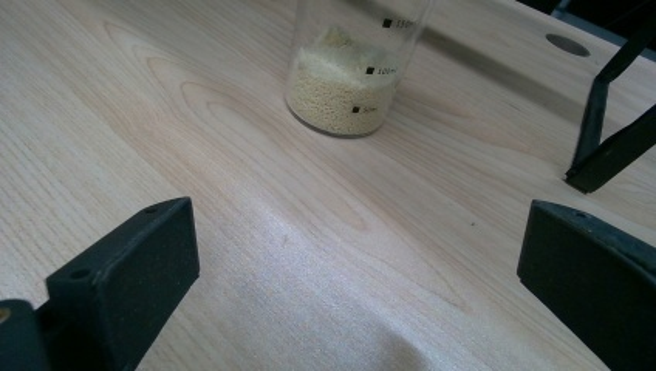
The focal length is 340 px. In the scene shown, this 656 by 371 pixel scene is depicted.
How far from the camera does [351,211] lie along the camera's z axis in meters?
0.147

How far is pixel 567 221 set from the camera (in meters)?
0.073

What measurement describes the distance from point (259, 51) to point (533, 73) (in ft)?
0.779

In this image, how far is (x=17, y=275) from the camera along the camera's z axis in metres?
0.102

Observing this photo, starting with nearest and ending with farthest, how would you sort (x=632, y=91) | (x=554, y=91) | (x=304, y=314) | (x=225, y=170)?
(x=304, y=314), (x=225, y=170), (x=554, y=91), (x=632, y=91)

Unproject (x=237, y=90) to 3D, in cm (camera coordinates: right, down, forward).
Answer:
(-5.0, -5.3, 18.6)

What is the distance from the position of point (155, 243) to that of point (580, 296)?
0.091 m

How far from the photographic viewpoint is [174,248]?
7.7 cm

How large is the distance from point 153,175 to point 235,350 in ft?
0.255

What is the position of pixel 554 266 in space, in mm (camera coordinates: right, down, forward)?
(53, 19, 77)

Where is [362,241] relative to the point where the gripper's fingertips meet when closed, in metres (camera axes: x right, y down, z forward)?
(0.006, 0.016, 0.024)

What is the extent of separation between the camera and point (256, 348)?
102 millimetres

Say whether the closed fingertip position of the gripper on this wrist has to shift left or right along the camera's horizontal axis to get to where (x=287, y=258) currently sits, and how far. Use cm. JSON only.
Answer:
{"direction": "left", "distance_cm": 2.4}

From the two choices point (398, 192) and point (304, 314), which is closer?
point (304, 314)

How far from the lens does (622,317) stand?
0.062 metres

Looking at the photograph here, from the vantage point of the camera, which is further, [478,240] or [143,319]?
[478,240]

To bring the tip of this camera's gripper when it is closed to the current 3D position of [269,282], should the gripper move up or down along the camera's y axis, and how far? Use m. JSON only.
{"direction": "down", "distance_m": 0.027}

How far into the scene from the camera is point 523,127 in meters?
0.226

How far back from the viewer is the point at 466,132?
0.207m

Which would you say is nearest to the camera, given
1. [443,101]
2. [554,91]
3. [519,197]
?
[519,197]

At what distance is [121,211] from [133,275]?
0.241 feet

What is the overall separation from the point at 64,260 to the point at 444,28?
33.7 cm

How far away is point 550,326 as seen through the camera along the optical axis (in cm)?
12.9

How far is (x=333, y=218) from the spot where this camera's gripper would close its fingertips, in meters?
0.031

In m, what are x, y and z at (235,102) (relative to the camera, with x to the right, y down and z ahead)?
(-0.049, -0.044, 0.179)

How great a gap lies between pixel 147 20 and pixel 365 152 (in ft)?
0.548

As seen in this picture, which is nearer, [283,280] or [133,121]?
[283,280]
